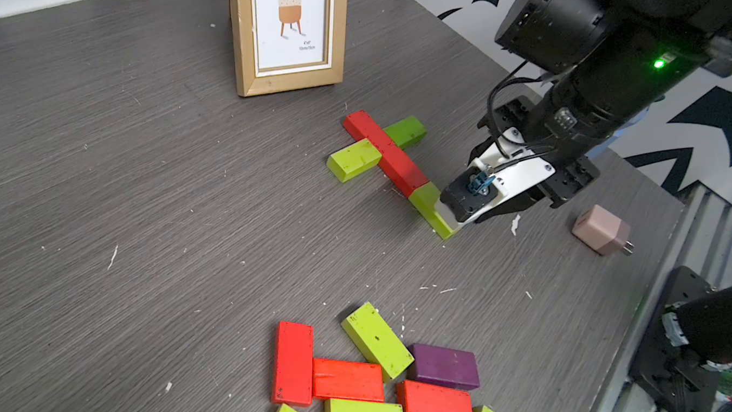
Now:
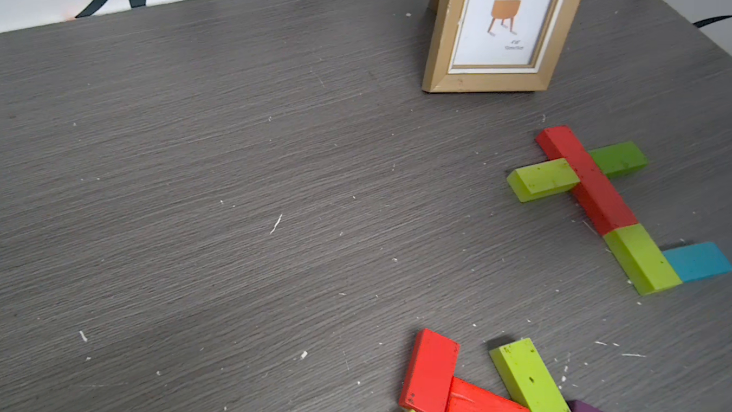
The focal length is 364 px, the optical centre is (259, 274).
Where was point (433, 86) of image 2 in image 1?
[246, 90]
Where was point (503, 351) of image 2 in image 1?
[350, 320]
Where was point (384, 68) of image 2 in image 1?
[197, 78]
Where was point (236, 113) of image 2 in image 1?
[45, 146]
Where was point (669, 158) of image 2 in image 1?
[440, 123]
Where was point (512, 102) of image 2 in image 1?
[316, 95]
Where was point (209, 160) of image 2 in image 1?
[21, 204]
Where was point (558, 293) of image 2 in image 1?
[384, 255]
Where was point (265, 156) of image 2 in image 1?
[88, 187]
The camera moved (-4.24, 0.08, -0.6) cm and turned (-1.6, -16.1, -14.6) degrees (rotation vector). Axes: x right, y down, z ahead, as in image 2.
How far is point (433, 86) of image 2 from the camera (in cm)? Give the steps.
In image 1: (246, 90)
Lens distortion: small, but non-square pixels can throw off triangulation
Depth ≈ 41.0 cm
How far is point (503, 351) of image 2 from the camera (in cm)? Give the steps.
In image 1: (350, 320)
Lens distortion: small
Without the rotation = (350, 320) rotated by (1.6, 16.1, 14.6) degrees = (453, 352)
Disparity in x = 453 − 503 = -50 px
Pixels from centre = 453 − 259 = 194 px
Depth = (focal length × move right − pixels from centre × move ahead) ÷ disparity = (364 × (-4.24) − 194 × (-0.6)) ÷ (-50) = (-1543.36 − (-116.4)) ÷ (-50) = -1426.96 ÷ (-50) = 28.5 cm
